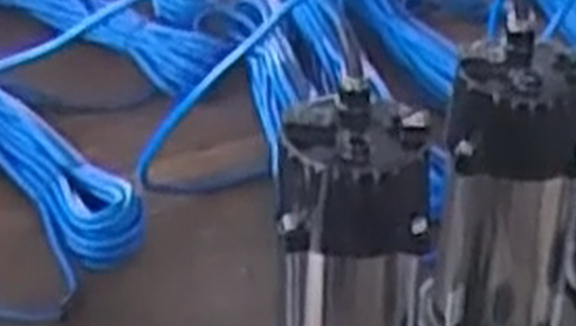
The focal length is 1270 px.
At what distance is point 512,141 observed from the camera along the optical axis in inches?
30.36

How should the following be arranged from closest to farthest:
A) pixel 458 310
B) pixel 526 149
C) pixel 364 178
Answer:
1. pixel 364 178
2. pixel 526 149
3. pixel 458 310

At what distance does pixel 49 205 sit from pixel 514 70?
1.304 feet

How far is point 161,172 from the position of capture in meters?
1.088

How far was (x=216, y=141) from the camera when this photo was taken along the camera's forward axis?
3.632 ft

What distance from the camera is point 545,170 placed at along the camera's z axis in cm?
77.7

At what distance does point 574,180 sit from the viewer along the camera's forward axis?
79.2 cm

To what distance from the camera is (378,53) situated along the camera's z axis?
1.261 meters

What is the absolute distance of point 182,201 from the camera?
104.1cm

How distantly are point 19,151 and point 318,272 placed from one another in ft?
1.192

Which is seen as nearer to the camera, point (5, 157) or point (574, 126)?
point (574, 126)

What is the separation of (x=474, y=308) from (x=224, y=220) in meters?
0.249

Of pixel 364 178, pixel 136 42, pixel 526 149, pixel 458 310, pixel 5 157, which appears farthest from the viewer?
pixel 136 42

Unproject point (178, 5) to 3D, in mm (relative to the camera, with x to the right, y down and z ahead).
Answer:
(-103, -148, 1190)

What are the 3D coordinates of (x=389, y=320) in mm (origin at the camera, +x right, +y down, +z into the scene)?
(61, 94, 763)

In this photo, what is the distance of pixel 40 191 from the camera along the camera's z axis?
99.0cm

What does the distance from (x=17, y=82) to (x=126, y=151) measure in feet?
0.398

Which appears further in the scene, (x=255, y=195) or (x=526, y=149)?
(x=255, y=195)

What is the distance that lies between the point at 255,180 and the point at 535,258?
30.8cm

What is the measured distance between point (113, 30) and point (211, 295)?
30.6 cm

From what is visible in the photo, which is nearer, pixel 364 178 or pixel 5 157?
pixel 364 178

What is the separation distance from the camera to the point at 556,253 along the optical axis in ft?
2.706

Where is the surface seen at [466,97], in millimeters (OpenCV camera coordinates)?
(111, -41, 779)
